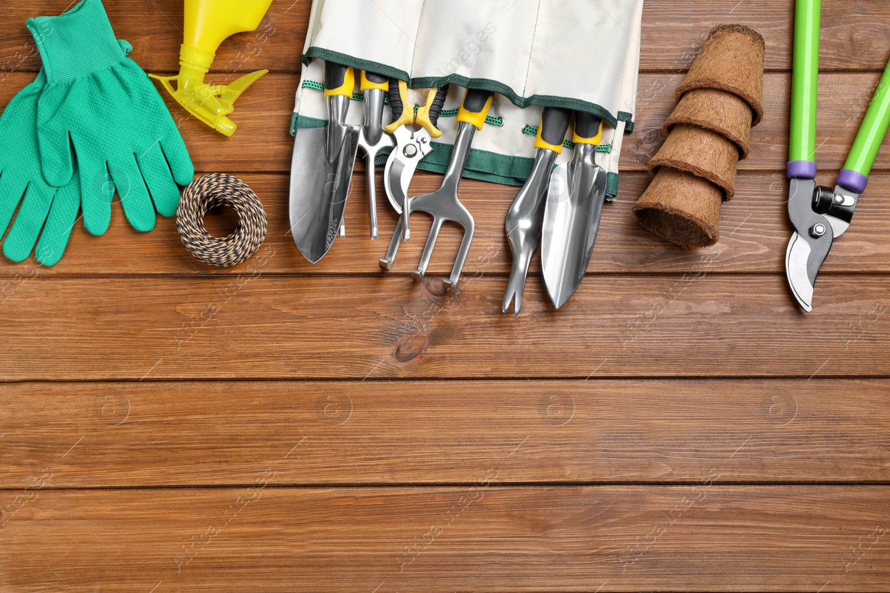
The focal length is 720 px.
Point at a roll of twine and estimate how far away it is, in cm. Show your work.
Pixel: (216, 197)
Edge pixels: (195, 179), (247, 259)
Span in pixels = sqrt((247 - 195)**2 + (259 - 179)**2) = 95 px
True span ~ 8.0 cm
Distance from the camera = focal length * true span / span in pixels = 720 * 8.0 / 95 = 60.6 cm
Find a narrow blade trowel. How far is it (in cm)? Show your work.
Pixel: (324, 170)
Edge pixels: (308, 259), (340, 65)
Span in pixels = sqrt((340 - 308)**2 + (259 - 65)**2) = 197 px
True span ~ 17.2 cm
Distance from the camera = focal length * true span / span in pixels = 720 * 17.2 / 197 = 62.9 cm
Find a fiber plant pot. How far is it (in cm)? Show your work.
Pixel: (731, 66)
Edge pixels: (705, 41), (763, 104)
Span in pixels = sqrt((763 - 705)**2 + (104 - 41)**2) = 86 px
True span ~ 7.3 cm
Distance from the camera = focal length * true span / span in pixels = 720 * 7.3 / 86 = 61.1 cm
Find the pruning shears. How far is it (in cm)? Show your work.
Pixel: (409, 137)
Edge pixels: (394, 208), (430, 89)
Span in pixels = sqrt((430 - 394)**2 + (208 - 89)**2) = 124 px
True span ~ 10.9 cm
Distance from the camera = focal length * true span / span in pixels = 720 * 10.9 / 124 = 63.3 cm
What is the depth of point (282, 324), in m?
0.632
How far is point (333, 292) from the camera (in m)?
0.638
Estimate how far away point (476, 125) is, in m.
0.629
